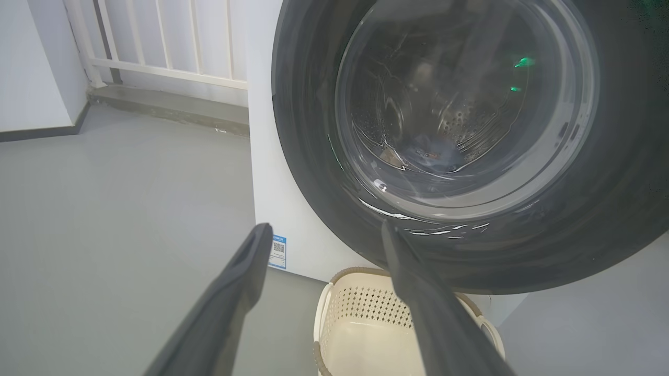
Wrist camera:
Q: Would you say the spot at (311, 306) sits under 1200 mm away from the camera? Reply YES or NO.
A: YES
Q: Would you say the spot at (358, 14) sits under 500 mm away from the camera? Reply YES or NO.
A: YES
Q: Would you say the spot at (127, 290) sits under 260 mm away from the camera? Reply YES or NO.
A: NO
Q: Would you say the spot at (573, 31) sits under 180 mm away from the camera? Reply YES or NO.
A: NO
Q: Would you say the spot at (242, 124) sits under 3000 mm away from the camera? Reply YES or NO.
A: YES
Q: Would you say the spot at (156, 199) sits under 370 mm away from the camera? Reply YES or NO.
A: NO
